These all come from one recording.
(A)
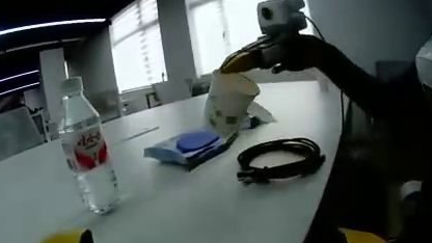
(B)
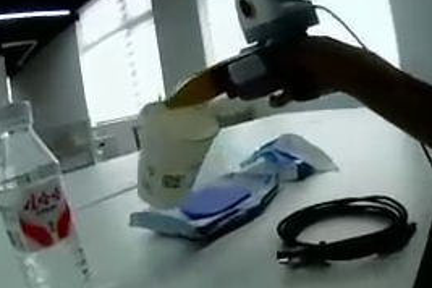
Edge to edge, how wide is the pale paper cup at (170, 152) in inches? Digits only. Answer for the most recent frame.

2.4

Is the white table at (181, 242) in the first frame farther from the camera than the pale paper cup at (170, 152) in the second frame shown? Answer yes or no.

No.

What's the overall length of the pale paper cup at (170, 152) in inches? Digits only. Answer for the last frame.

3.4

